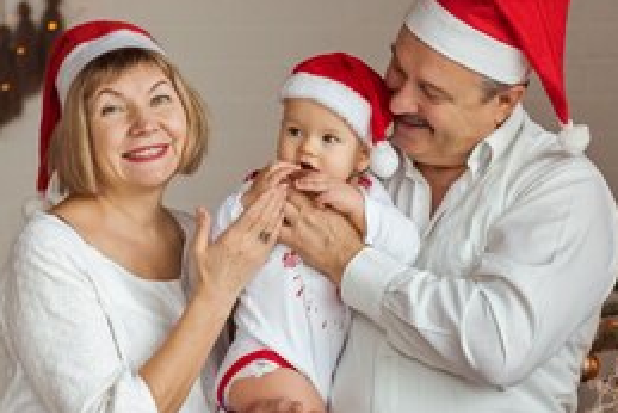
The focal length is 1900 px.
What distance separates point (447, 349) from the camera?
8.53ft

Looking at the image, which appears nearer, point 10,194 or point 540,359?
point 540,359

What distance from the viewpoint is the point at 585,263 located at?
2.68 metres

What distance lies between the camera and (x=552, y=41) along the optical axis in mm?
2842

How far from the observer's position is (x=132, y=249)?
2.81m

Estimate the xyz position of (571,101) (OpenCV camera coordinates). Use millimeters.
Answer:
(686, -274, 5027)

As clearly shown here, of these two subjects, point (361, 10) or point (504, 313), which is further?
point (361, 10)

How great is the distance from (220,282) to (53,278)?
0.78 ft

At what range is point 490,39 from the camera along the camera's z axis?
9.11 ft

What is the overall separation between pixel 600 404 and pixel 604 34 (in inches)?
68.0

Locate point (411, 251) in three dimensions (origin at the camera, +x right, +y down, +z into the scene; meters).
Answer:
(0.15, 0.07, 2.82)

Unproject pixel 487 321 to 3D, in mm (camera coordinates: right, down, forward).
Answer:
(242, 155, 2574)

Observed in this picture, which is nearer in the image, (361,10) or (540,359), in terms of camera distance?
(540,359)

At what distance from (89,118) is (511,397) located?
74cm

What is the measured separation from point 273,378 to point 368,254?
225 millimetres

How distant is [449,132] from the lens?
9.21 ft

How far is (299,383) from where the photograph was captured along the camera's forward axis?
107 inches

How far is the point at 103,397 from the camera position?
8.53ft

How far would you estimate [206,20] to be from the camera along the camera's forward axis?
16.5 feet

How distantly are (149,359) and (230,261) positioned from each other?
0.18 metres

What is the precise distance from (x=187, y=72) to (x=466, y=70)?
2.34 meters
